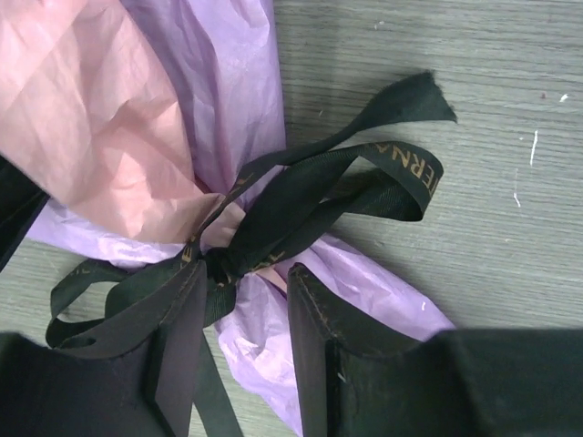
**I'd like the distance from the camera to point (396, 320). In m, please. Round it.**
Around 0.20 m.

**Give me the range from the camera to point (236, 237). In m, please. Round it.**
Around 0.17 m.

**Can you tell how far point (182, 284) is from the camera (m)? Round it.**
Around 0.11 m.

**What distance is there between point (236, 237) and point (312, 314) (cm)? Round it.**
Around 8 cm.

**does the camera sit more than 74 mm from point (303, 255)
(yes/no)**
Yes.

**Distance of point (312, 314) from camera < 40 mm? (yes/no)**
No.

